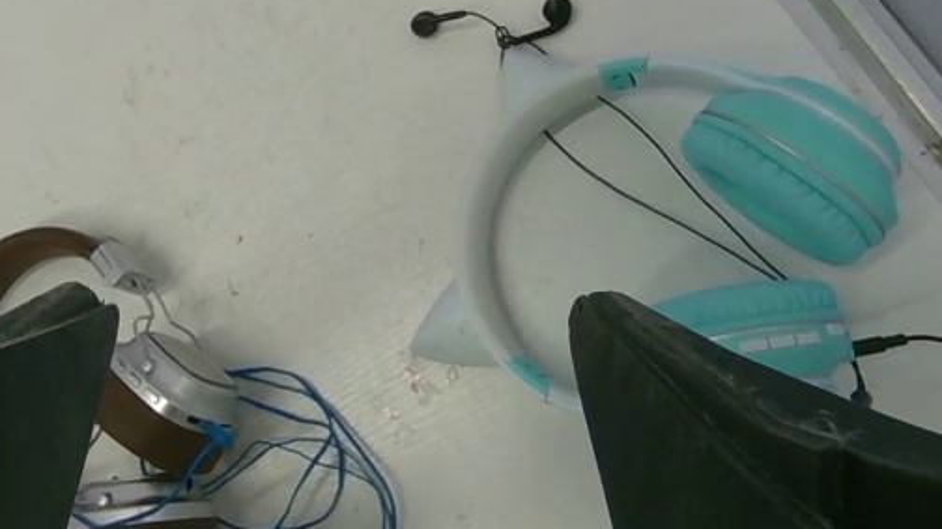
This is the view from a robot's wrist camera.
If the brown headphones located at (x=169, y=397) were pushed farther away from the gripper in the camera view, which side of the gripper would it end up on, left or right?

left

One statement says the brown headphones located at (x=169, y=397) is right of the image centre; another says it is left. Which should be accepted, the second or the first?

the second

